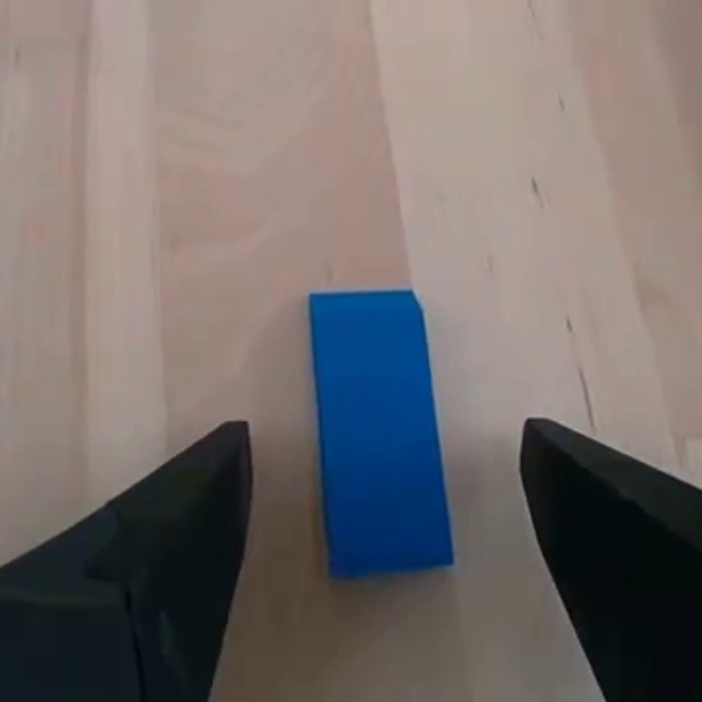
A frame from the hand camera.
Question: How big is the tiny blue block along its longest side?
a. 5 cm
b. 8 cm
c. 13 cm
d. 3 cm
Answer: a

